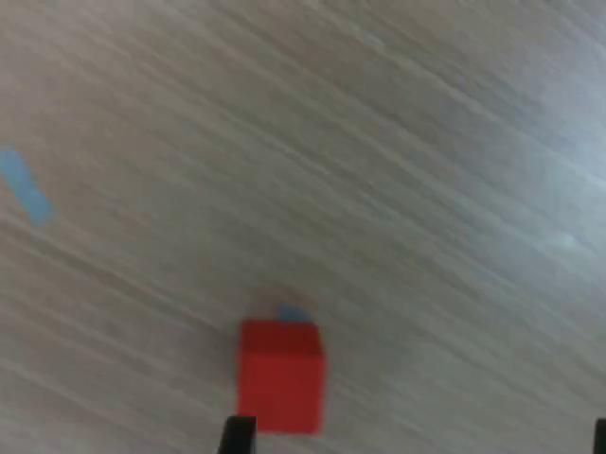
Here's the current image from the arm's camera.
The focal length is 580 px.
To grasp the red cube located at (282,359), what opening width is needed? Edge to edge, the red cube located at (282,359) spans 2.5 centimeters.
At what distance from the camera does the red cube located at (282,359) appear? The estimated depth of the red cube located at (282,359) from the camera is 17.0 centimeters.
